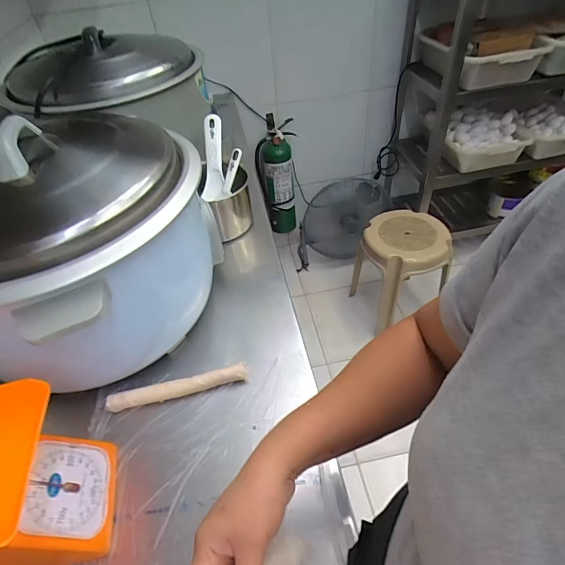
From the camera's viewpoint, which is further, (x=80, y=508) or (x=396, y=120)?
(x=396, y=120)

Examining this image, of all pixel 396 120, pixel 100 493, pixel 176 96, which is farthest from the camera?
pixel 396 120

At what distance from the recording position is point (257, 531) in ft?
0.978

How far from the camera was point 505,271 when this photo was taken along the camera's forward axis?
0.228 meters

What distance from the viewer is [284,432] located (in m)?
0.352

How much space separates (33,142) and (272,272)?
0.442 meters

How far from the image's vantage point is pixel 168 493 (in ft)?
1.615

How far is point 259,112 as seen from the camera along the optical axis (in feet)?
5.101

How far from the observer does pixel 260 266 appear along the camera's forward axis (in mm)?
778

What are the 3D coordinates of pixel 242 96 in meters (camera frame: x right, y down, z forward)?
(-0.152, -0.713, 1.450)

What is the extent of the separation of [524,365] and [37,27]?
1.511 m

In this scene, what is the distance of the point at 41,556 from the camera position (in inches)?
16.02

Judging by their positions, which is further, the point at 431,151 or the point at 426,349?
the point at 431,151

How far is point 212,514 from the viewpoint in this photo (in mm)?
311

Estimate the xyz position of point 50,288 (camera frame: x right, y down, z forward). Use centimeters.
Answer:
(-24.5, 0.6, 40.0)

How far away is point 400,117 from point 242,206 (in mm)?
1043

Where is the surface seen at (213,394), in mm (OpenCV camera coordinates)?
(-106, 173, 584)

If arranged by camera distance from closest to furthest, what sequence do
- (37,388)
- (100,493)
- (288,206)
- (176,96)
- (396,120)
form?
(37,388) → (100,493) → (176,96) → (396,120) → (288,206)

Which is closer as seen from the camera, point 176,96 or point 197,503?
point 197,503

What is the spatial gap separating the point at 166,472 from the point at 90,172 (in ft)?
1.341

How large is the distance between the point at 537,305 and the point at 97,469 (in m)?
0.525

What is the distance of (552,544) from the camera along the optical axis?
0.150 meters

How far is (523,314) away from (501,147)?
142.4 centimetres
